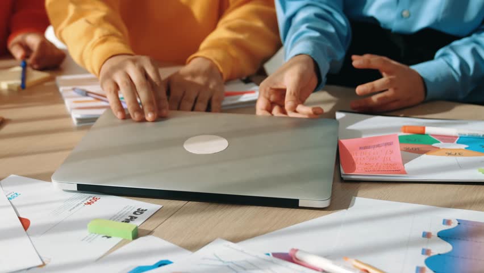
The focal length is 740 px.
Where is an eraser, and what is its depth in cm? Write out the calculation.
Pixel: (113, 228)
Edges: (87, 224), (137, 232)
Size in pixels = √((137 − 87)² + (232 − 224)²) = 51 px
Real size ≈ 5.1 cm
Distance = focal length × real size / size in pixels = 740 × 5.1 / 51 = 74.0 cm
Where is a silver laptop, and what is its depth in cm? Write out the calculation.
Pixel: (206, 158)
Edges: (67, 158), (333, 161)
Size in pixels = √((333 − 67)² + (161 − 158)²) = 266 px
Real size ≈ 30.3 cm
Distance = focal length × real size / size in pixels = 740 × 30.3 / 266 = 84.3 cm
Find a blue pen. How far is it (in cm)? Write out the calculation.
Pixel: (23, 74)
Edges: (23, 89), (24, 60)
Size in pixels = √((24 − 23)² + (89 − 60)²) = 29 px
Real size ≈ 4.7 cm
Distance = focal length × real size / size in pixels = 740 × 4.7 / 29 = 119.9 cm
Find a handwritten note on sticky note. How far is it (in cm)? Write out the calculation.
Pixel: (371, 155)
Edges: (339, 154), (401, 156)
Size in pixels = √((401 − 339)² + (156 − 154)²) = 62 px
Real size ≈ 7.4 cm
Distance = focal length × real size / size in pixels = 740 × 7.4 / 62 = 88.3 cm
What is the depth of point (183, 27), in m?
1.300
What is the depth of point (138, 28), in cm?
131.6
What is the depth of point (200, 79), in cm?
109.8
